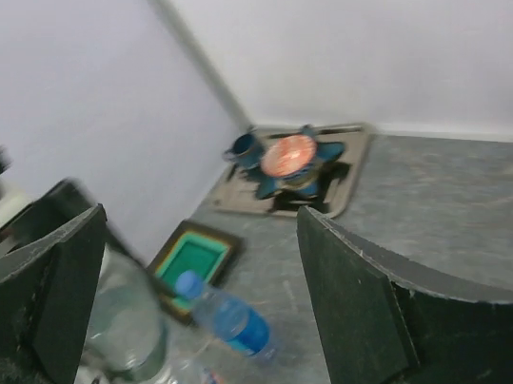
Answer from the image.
The width of the bottle at 220,312 is 5.6cm.
The z-distance from the camera to the metal tray is 91.3cm.
A straight line from the metal tray at 232,195 to the bottle at 220,312 would be 42.3cm long.
The estimated depth of the bottle at 220,312 from the camera is 51.1cm.
